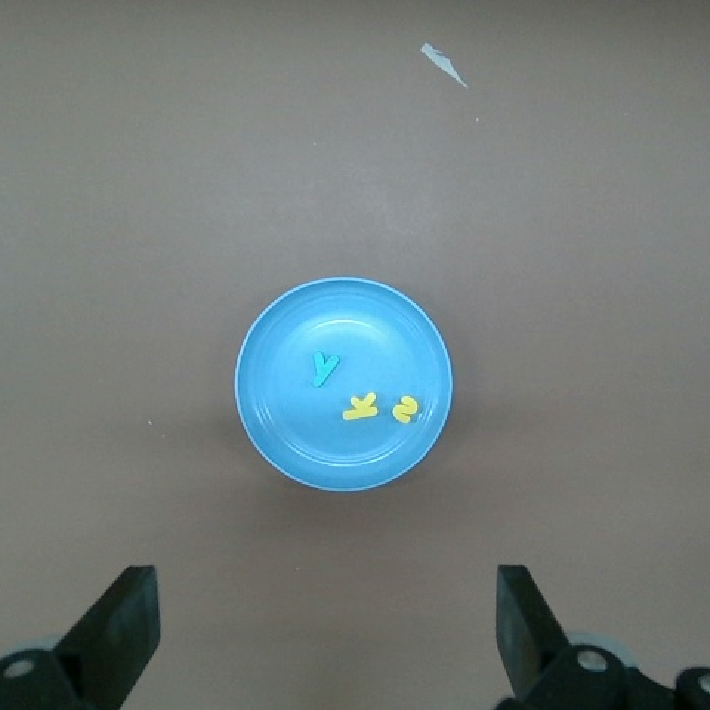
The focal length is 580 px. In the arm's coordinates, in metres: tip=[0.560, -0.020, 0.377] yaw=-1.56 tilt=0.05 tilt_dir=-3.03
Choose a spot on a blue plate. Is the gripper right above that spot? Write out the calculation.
Blue plate: pixel (342, 366)
Where the gripper would land: (352, 372)
Error right in the picture ≈ -0.010 m
Error up in the picture ≈ 0.006 m
Picture right, in the arm's axes = (cos(yaw), sin(yaw)) = (cos(-1.56), sin(-1.56)) = (0.011, -1.000)
Picture up, in the arm's axes = (-sin(yaw), cos(yaw)) = (1.000, 0.011)
Move = error right × picture right + error up × picture up = -0.010 × (0.011, -1.000) + 0.006 × (1.000, 0.011) = (0.006, 0.010) m
Goal = tip + move = (0.560, -0.020) + (0.006, 0.010) = (0.566, -0.010) m
Length of the move = √(0.006² + 0.010²) = 0.012 m
Lined up (within 0.02 m)? 0.012 < 0.02, so yes
